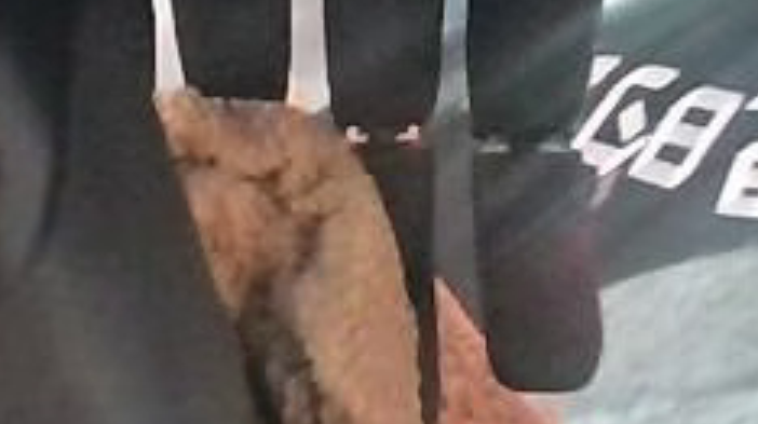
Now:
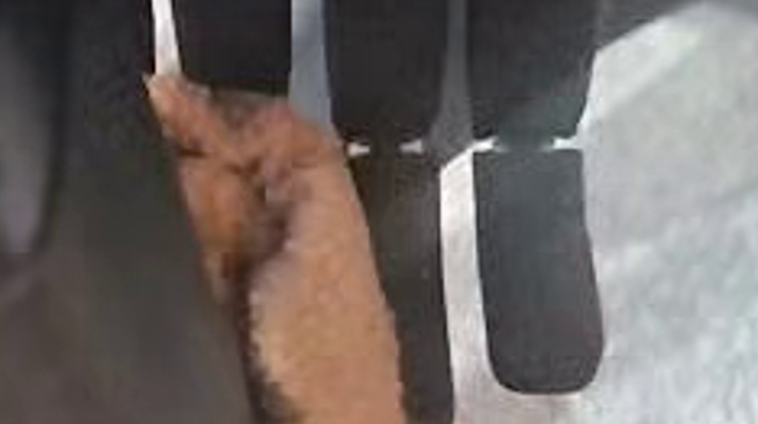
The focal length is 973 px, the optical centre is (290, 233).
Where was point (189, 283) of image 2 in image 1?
on the gripper
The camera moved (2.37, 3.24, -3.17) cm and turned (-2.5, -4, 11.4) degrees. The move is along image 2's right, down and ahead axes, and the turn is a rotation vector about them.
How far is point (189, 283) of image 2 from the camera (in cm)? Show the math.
In image 1: it moves with the camera, so can't triangulate
Depth by eye ≈ 7.1 cm
